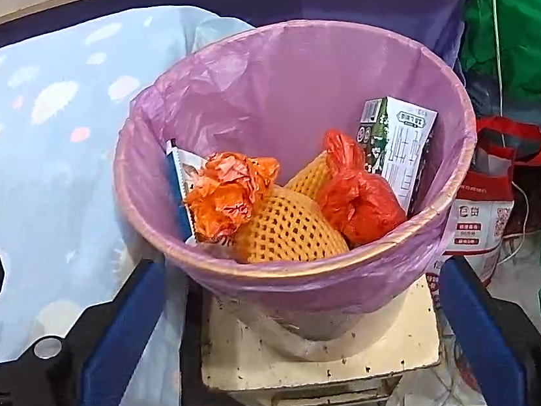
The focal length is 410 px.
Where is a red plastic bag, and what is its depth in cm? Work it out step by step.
Location: (358, 204)
Endpoints: (321, 211), (369, 173)
Size in the image = √((369 − 321)² + (211 − 173)²) = 61 px
Physical size ≈ 4.0 cm
Depth = focal length × physical size ÷ size in the image = 410 × 4.0 ÷ 61 = 26.9 cm
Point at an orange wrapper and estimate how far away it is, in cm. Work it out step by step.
Location: (232, 184)
Endpoints: (196, 236), (250, 157)
Size in the image = √((250 − 196)² + (236 − 157)²) = 96 px
Physical size ≈ 5.7 cm
Depth = focal length × physical size ÷ size in the image = 410 × 5.7 ÷ 96 = 24.3 cm
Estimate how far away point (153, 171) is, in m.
0.277
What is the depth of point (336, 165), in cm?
28.0
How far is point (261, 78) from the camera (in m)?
0.360
